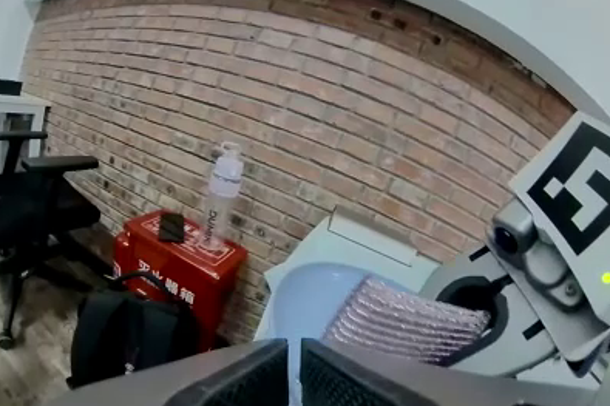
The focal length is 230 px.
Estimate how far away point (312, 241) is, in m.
0.50
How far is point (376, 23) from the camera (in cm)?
55.2
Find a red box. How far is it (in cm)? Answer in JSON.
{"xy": [199, 275], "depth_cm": 60.9}
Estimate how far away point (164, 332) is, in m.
0.45
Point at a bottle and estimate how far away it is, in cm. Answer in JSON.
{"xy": [227, 170], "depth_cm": 59.4}
